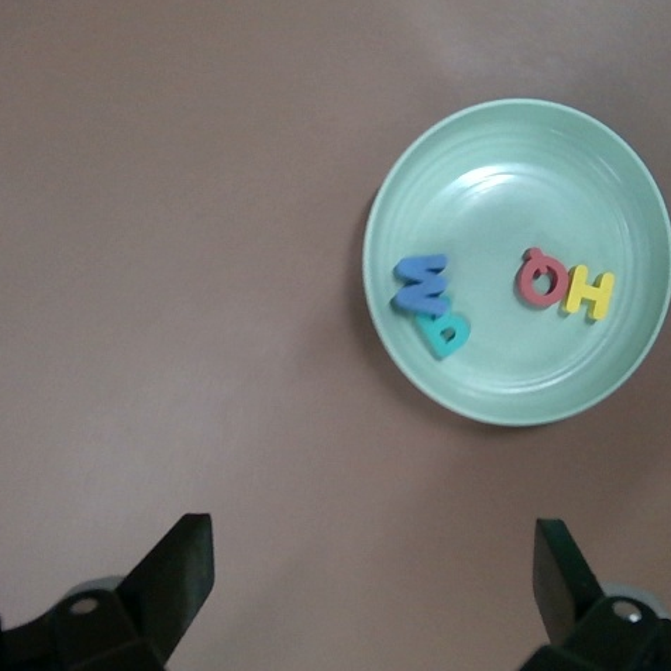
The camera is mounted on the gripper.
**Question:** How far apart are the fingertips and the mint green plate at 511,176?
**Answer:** 10.4 in away.

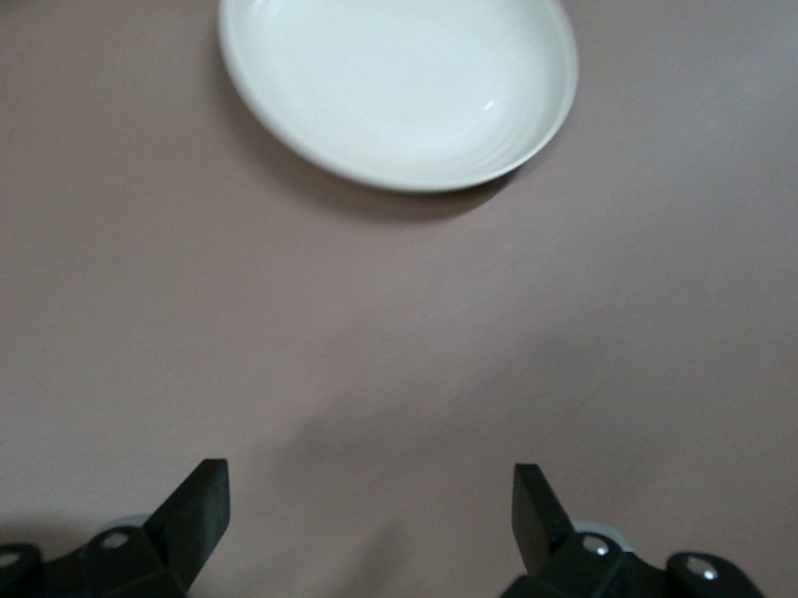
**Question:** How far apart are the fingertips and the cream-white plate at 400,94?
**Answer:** 8.9 in away.

